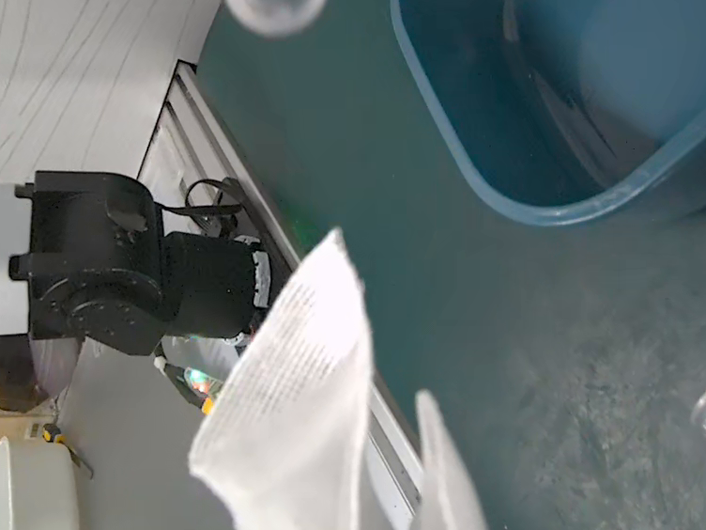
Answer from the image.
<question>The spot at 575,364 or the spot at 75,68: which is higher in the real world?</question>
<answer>spot at 75,68</answer>
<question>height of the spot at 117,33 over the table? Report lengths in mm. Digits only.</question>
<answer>69</answer>
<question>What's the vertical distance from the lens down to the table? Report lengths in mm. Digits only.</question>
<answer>220</answer>
